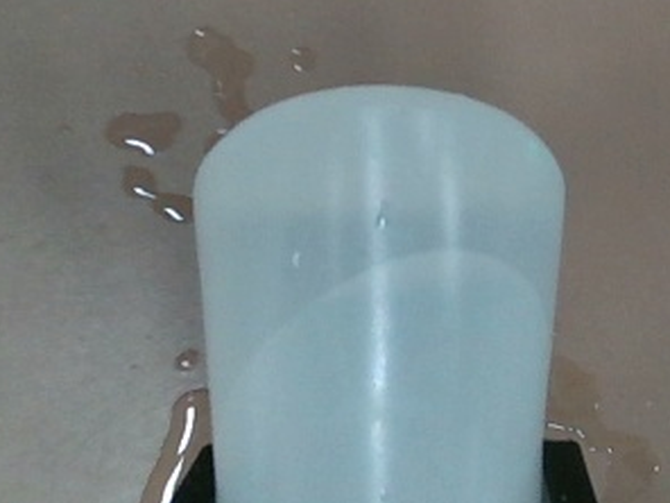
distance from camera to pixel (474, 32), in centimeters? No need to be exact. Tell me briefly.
Pixel (474, 32) lies at roughly 31 centimeters from the camera.
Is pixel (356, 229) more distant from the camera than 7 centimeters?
yes
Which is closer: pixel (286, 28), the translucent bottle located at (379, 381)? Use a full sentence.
Of pixel (286, 28) and the translucent bottle located at (379, 381), the one in front from the camera's view is the translucent bottle located at (379, 381).
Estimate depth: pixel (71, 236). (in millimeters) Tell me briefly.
Pixel (71, 236) is at a depth of 306 millimeters.
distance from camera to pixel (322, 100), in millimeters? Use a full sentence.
Relative to the camera, pixel (322, 100) sits at a depth of 123 millimeters.
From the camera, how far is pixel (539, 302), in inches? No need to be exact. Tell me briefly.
Looking through the camera, pixel (539, 302) is about 5 inches away.
